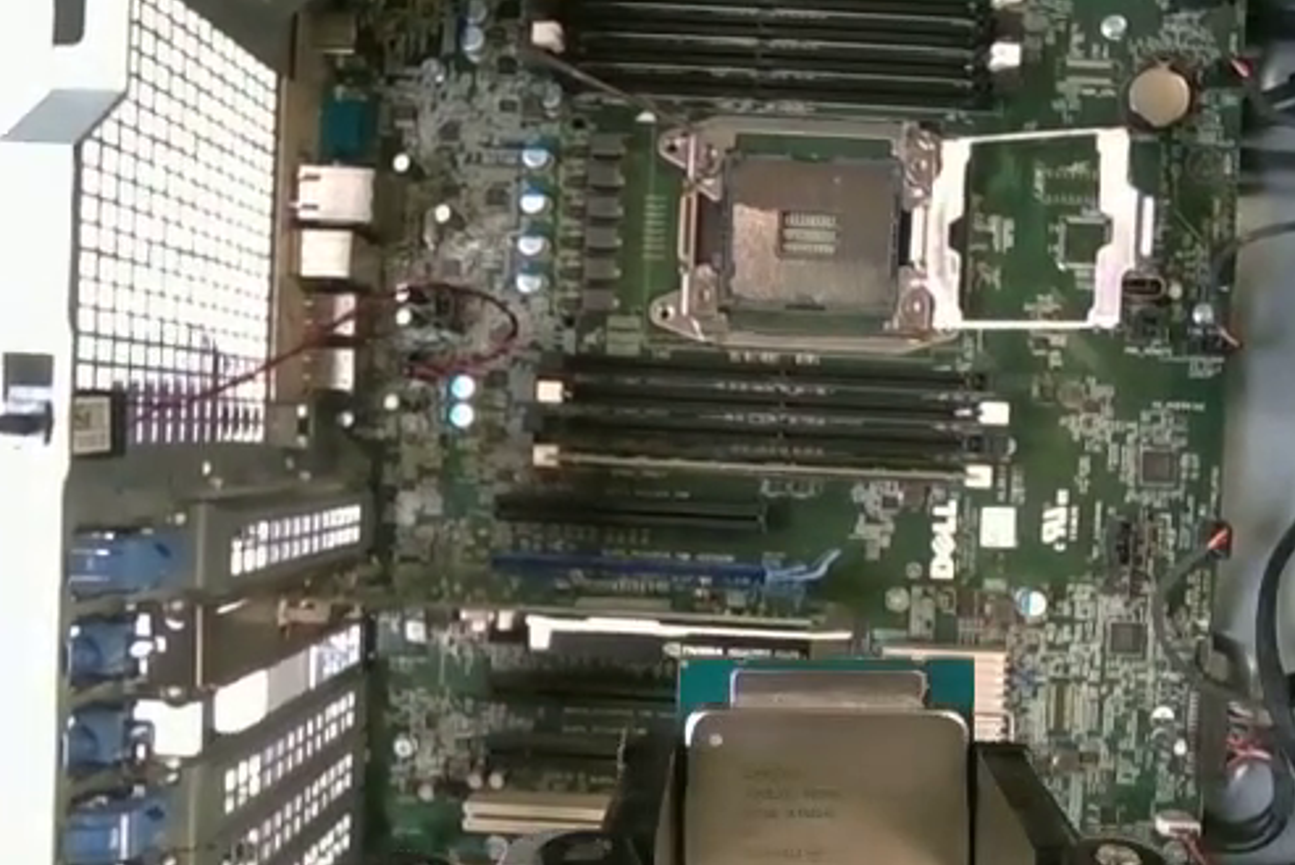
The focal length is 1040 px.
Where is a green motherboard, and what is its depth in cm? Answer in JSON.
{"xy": [810, 343], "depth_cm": 34.9}
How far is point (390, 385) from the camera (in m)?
0.347
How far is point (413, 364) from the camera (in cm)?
34.7
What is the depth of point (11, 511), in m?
0.201
